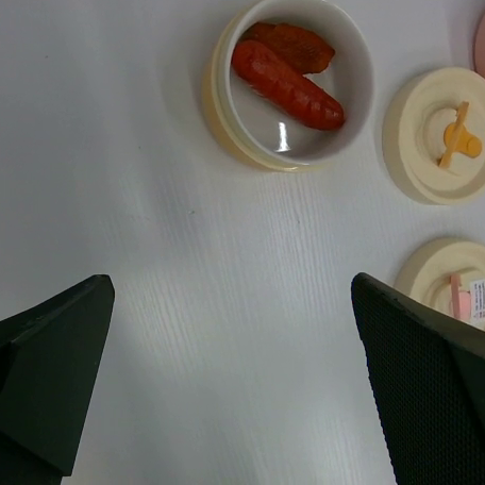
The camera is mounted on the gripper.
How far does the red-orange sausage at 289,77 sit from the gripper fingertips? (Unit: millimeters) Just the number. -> 177
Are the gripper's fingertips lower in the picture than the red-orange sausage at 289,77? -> yes
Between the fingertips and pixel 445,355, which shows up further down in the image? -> pixel 445,355
